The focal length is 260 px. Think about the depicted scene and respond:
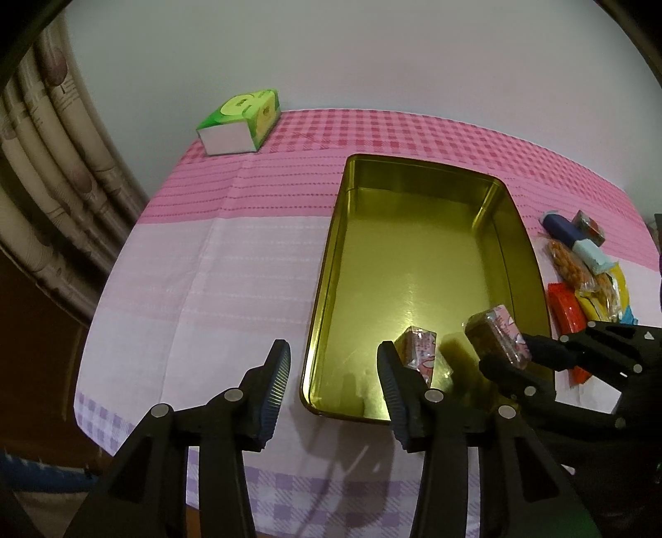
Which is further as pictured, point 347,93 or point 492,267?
point 347,93

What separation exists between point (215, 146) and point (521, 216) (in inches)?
17.80

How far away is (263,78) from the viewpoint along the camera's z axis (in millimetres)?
354

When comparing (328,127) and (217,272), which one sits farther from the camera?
(328,127)

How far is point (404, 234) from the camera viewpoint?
0.24 meters

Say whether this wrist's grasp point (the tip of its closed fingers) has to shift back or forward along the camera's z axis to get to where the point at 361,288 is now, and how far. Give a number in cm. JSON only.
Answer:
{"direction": "forward", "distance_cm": 8.3}

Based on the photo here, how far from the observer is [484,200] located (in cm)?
24.5

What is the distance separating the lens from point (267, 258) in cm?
23.7

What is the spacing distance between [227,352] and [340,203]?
15.5 cm

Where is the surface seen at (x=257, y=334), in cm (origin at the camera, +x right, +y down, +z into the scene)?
(-6.1, 4.4, 19.9)

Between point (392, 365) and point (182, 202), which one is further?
point (182, 202)

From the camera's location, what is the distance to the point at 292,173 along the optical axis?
0.30 meters

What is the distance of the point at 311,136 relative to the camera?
0.35 m

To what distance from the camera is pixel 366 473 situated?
0.14 m

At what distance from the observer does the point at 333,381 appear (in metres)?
0.18

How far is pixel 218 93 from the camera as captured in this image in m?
0.38

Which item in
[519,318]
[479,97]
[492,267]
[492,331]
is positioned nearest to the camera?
[492,331]

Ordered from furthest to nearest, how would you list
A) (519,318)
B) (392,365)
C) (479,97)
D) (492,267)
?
(479,97) > (492,267) > (519,318) > (392,365)

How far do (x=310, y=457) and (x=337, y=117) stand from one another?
47.8 cm

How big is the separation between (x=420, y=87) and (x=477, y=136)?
138 millimetres

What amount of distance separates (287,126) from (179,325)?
35.6 cm

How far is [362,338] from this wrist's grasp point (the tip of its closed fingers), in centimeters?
6.7

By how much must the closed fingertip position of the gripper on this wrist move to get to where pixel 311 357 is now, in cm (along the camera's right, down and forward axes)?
(-1.1, 0.9, 0.9)

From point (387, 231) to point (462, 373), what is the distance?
149 mm

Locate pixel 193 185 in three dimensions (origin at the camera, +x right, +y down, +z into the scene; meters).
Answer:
(-0.200, -0.138, 0.309)

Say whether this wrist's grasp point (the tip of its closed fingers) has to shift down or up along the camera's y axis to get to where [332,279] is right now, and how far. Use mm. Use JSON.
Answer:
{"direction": "up", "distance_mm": 36}

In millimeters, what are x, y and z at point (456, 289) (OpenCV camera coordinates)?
(112, 7, 209)
